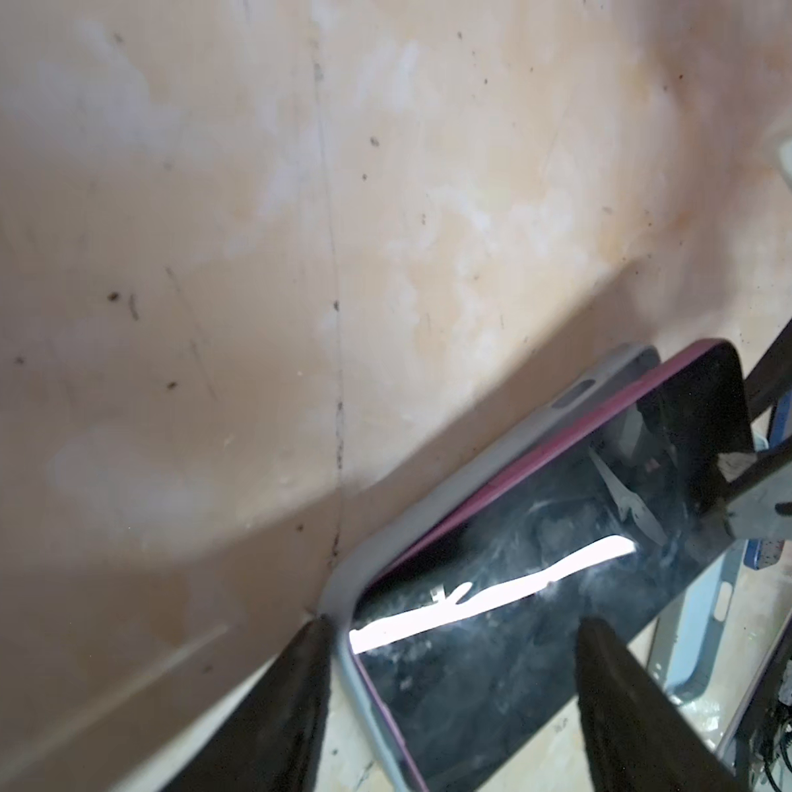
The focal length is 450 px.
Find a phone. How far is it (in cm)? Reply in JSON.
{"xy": [580, 534], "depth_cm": 12.5}
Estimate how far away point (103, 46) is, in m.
0.067
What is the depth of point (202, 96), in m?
0.076
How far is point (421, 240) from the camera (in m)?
0.107
